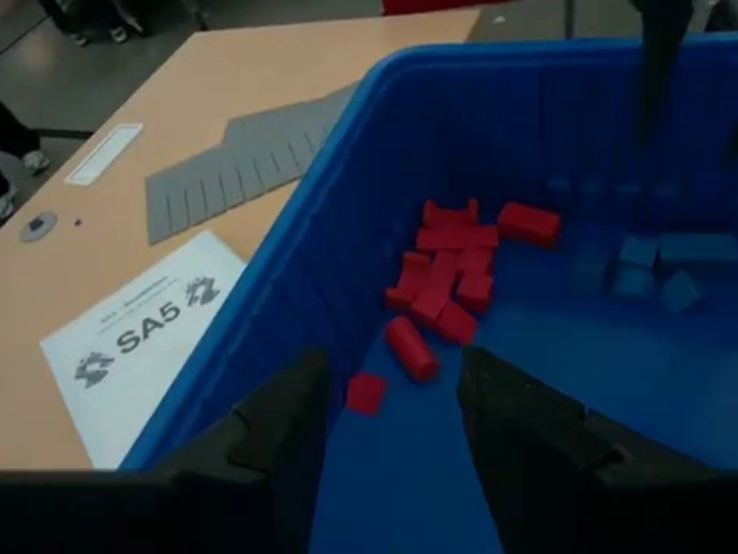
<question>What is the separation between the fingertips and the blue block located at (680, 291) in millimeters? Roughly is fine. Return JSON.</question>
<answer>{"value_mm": 442}</answer>
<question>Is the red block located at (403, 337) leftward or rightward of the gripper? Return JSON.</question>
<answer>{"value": "right"}</answer>
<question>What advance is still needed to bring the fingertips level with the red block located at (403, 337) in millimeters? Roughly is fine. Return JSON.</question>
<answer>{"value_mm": 345}</answer>
